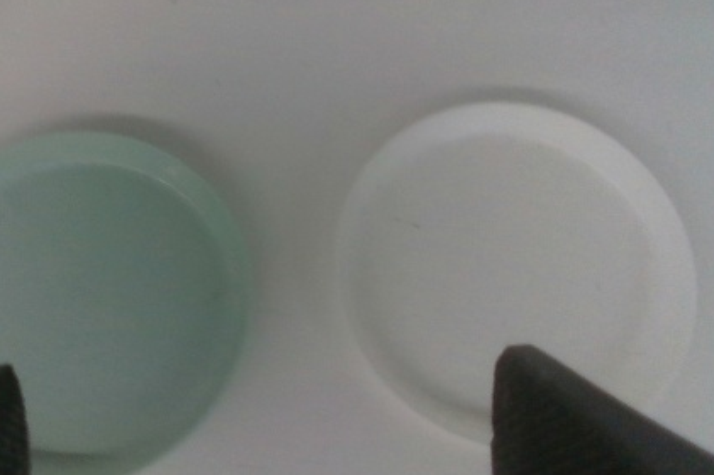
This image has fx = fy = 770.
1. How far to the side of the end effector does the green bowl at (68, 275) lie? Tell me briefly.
9.6cm left.
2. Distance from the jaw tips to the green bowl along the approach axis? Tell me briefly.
The green bowl is 26.9cm ahead.
